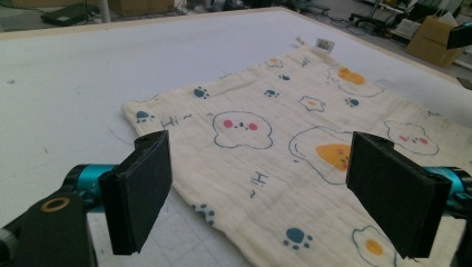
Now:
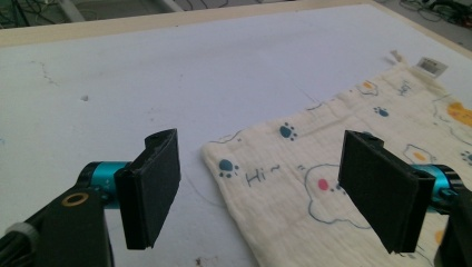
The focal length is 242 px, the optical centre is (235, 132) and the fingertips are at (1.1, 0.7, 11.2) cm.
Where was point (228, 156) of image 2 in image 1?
[146, 110]
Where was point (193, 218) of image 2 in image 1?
[112, 153]
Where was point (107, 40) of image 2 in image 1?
[37, 42]
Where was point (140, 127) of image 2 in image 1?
[67, 98]
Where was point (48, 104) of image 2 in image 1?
out of view
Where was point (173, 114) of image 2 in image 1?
[98, 88]
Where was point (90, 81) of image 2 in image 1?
[17, 70]
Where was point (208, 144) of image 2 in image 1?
[128, 102]
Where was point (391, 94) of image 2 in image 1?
[293, 66]
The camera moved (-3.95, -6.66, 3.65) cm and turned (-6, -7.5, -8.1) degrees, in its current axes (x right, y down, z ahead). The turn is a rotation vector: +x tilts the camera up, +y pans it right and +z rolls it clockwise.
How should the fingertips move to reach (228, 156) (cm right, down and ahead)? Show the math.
In image 1: (146, 110)
Lens distortion: small
Corrected for the turn = (146, 110) rotated by (6, 7.5, 8.1) degrees = (185, 76)
Disparity in y = 76 - 156 = -80 px
Pixels from centre = 76 - 132 = -56 px
Depth = (focal length * move down - pixels from centre * move ahead) / disparity = (242 * (-6.66) - (-56) * 3.65) / (-80) = (-1611.72 - (-204.4)) / (-80) = -1407.32 / (-80) = 17.6 cm
Right of the camera = (x - centre x) * depth / focal length = (228 - 235) * 17.6 / 242 = -0.5 cm
Down from the camera = (y - centre y) * depth / focal length = (156 - 132) * 17.6 / 242 = 1.7 cm
From the fingertips = (right, down, depth) - fingertips = (-0.5, 1.7, 17.6) - (1.1, 0.7, 11.2) = (-1.6, 1.0, 6.4) cm
Between the fingers? no
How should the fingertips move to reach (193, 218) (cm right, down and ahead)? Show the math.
In image 1: (112, 153)
Lens distortion: small
Corrected for the turn = (112, 153) rotated by (6, 7.5, 8.1) degrees = (150, 113)
Disparity in y = 113 - 218 = -105 px
Pixels from centre = 113 - 132 = -19 px
Depth = (focal length * move down - pixels from centre * move ahead) / disparity = (242 * (-6.66) - (-19) * 3.65) / (-105) = (-1611.72 - (-69.35)) / (-105) = -1542.37 / (-105) = 14.7 cm
Right of the camera = (x - centre x) * depth / focal length = (193 - 235) * 14.7 / 242 = -2.6 cm
Down from the camera = (y - centre y) * depth / focal length = (218 - 132) * 14.7 / 242 = 5.2 cm
From the fingertips = (right, down, depth) - fingertips = (-2.6, 5.2, 14.7) - (1.1, 0.7, 11.2) = (-3.7, 4.5, 3.5) cm
Between the fingers? no
